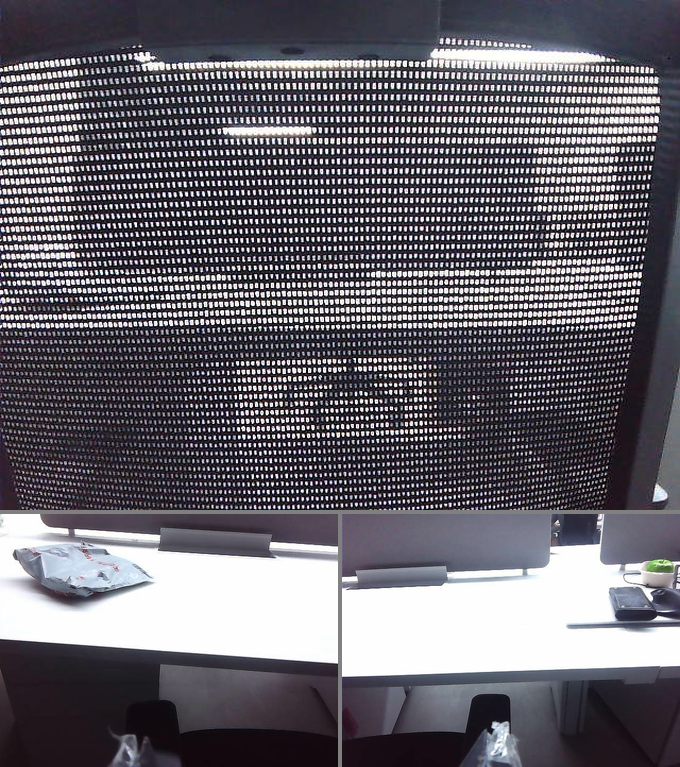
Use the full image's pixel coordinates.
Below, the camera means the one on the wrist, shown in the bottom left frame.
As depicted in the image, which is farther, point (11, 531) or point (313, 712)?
point (313, 712)

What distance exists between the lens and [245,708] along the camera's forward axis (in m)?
1.49

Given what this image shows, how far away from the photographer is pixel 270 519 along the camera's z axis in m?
1.02

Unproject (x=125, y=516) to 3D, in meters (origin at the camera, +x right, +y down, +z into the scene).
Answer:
(-0.160, -0.454, 1.030)

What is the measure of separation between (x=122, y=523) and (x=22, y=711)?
0.73m

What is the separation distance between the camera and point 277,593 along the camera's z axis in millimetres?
683

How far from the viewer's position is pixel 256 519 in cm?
102.1

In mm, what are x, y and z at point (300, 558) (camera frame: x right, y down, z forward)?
(454, -285, 990)

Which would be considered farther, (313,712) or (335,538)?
(313,712)

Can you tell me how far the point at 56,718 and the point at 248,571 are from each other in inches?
29.20

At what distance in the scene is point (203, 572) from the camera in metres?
0.79

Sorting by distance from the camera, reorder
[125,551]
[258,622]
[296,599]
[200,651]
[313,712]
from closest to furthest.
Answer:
[200,651] → [258,622] → [296,599] → [125,551] → [313,712]

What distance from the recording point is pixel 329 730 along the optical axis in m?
1.42

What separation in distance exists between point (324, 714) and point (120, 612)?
4.591ft

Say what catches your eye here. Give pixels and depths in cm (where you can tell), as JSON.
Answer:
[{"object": "grey plastic package", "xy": [82, 568], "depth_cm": 62.7}, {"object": "table", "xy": [240, 616], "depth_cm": 55.8}, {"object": "dark seat", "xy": [266, 755]}]

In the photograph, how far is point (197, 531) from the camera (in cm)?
98.2

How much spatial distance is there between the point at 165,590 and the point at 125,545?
0.44 meters

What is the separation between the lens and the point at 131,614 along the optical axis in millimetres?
538
